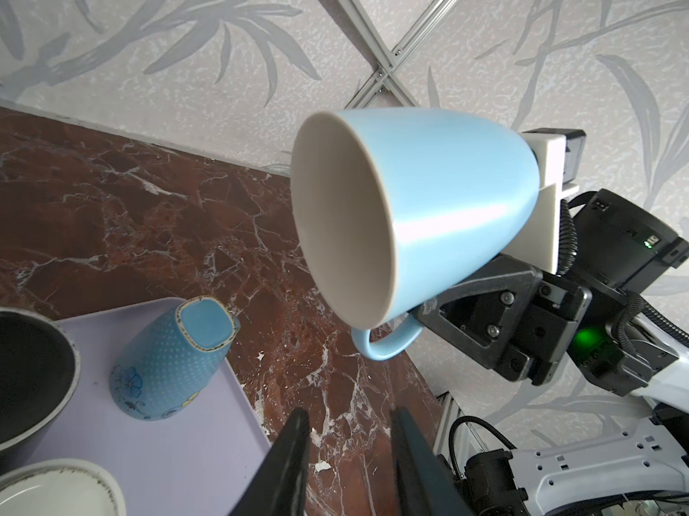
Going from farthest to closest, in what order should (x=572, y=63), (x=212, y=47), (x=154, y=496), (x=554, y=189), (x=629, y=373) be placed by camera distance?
(x=572, y=63) → (x=212, y=47) → (x=154, y=496) → (x=629, y=373) → (x=554, y=189)

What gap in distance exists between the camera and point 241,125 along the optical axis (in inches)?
25.64

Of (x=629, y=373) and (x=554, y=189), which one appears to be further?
(x=629, y=373)

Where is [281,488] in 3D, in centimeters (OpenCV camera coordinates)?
(-1.3, 4.7, 6.3)

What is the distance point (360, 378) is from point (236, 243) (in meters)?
0.32

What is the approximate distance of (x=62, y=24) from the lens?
366mm

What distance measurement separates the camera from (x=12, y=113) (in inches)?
14.23

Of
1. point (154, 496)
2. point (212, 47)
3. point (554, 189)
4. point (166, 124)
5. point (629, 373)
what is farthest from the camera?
point (166, 124)

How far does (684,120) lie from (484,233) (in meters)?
0.75

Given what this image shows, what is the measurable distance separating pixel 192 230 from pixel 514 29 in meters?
0.78

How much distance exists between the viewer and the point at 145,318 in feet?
1.08

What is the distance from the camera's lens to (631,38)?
55.4 cm

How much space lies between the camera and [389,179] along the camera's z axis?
93 mm

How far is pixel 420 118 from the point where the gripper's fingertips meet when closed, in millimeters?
107

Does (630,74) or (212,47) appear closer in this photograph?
(212,47)

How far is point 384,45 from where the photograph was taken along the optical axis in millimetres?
669

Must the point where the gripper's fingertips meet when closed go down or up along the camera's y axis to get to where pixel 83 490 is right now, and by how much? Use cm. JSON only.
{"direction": "down", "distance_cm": 7.5}

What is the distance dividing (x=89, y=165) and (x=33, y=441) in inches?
14.00

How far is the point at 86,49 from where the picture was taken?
15.62 inches

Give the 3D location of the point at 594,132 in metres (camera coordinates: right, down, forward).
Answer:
(0.521, -0.246, 0.591)

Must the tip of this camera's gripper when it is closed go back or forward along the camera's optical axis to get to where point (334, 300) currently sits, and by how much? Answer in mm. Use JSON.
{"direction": "forward", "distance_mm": 42}

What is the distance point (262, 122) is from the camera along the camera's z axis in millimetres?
682

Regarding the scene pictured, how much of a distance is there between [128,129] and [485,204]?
0.61m

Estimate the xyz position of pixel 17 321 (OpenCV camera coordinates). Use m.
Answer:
(-0.199, 0.036, 0.180)

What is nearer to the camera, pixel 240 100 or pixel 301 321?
pixel 301 321

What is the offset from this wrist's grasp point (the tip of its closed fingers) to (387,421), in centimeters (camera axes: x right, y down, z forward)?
(7.8, 22.8, 43.3)

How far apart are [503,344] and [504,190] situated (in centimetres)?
10.5
